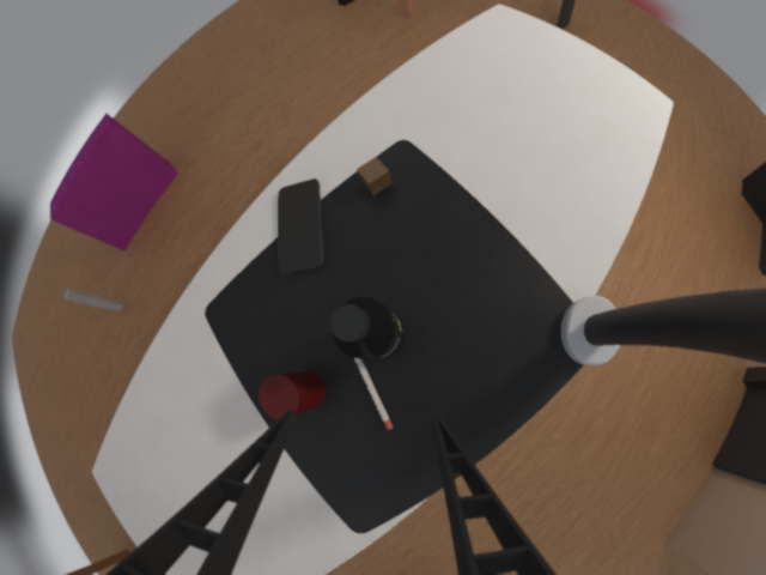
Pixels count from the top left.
My camera shows the block; should I move up or down in this frame to point straight at it?

Up

Does the robot need to move its hand up or down, as its camera sees things, to point at the phone?

Up

In the image from the wrist camera, what shift lines the gripper up on the surface at column 408, row 211? Measure in centimeters.

Right: 3.8 cm, then up: 11.3 cm

How far left or right should I steer the arm to line up with the phone? Measure in centimeters.

Left: 12.0 cm

Relative to the TCP, is the cylinder off to the right? Write 1 for yes and 0 for no.

0

